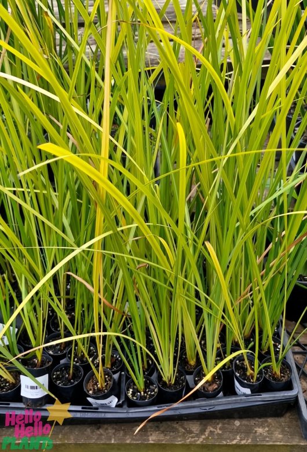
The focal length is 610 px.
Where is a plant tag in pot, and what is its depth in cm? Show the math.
Position in the image: (104, 402)
Edge pixels: (89, 401), (117, 401)
Size in pixels = 117 - 89 = 28 px
Actual size: about 4.6 cm
Depth = focal length * actual size / size in pixels = 610 * 4.6 / 28 = 100.2 cm
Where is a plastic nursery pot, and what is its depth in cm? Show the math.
Position in the image: (30, 385)
Edge pixels: (31, 407), (43, 353)
Size in pixels = sqrt((43 - 31)^2 + (407 - 353)^2) = 55 px
Actual size: about 9.0 cm
Depth = focal length * actual size / size in pixels = 610 * 9.0 / 55 = 99.8 cm
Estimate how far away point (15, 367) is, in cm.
102.5
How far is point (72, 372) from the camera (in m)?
1.03
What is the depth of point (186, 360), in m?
1.05
